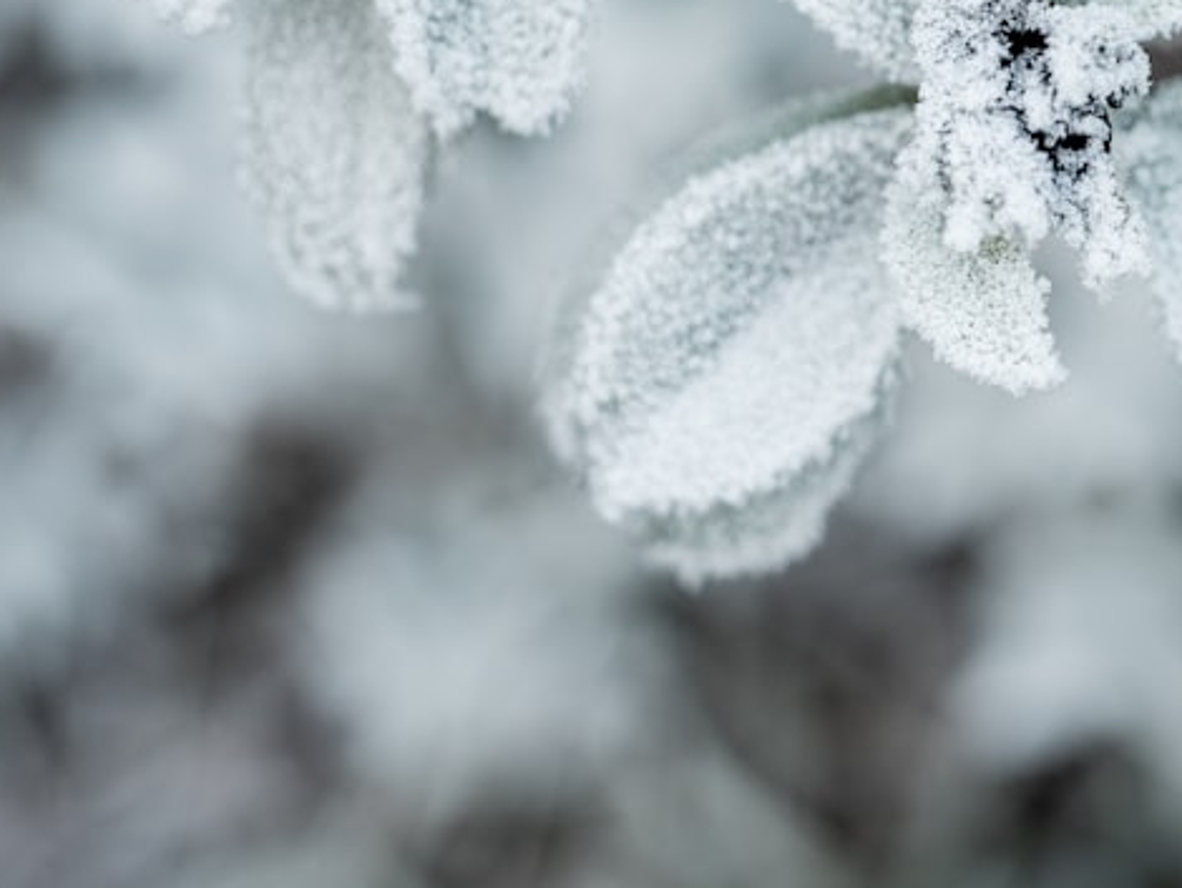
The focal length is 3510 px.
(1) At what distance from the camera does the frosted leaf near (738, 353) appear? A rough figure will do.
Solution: 258 millimetres
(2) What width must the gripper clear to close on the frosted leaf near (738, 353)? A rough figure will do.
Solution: 23 millimetres
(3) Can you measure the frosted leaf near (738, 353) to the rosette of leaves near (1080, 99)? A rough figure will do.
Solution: 35 millimetres
